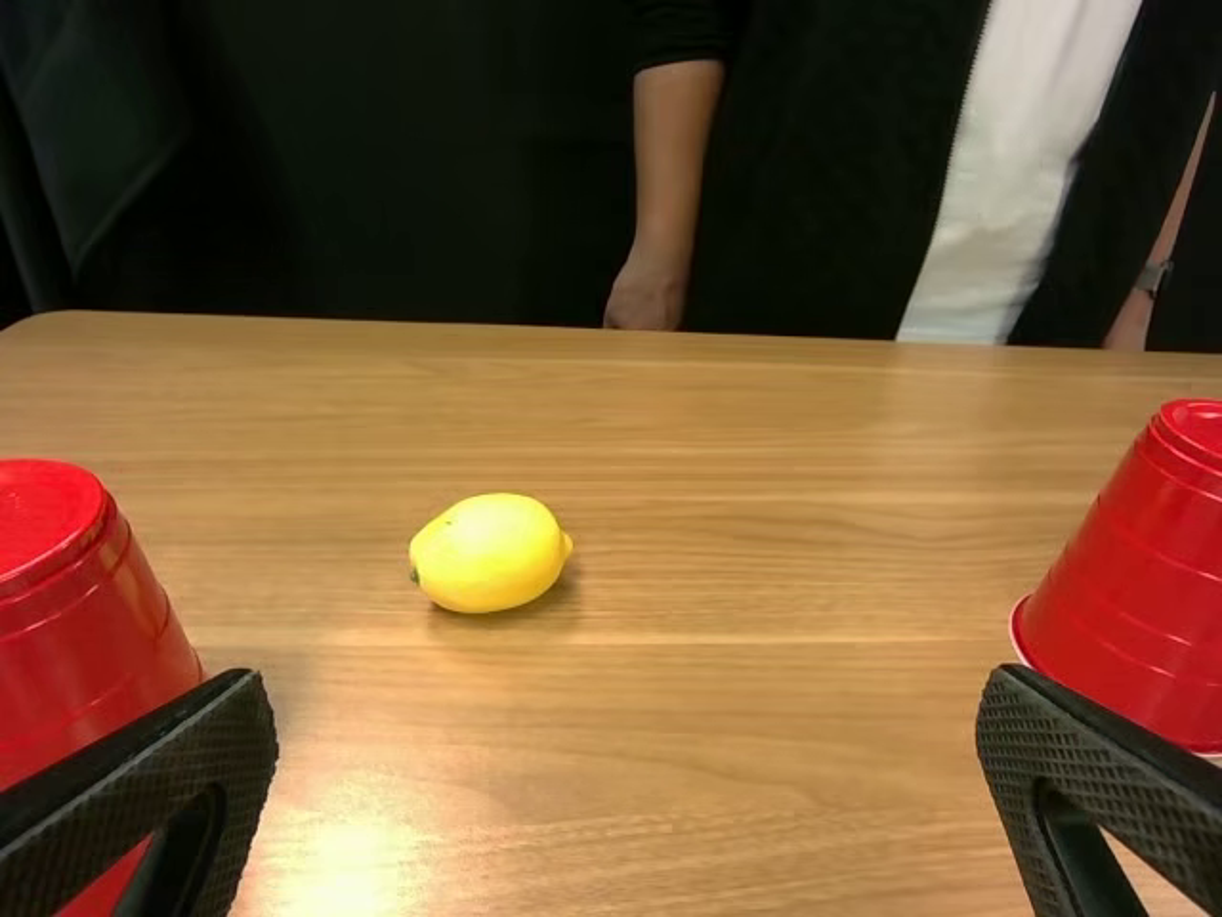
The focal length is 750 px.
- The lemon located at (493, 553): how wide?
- 6.0 cm
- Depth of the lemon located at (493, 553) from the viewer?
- 30.3 cm
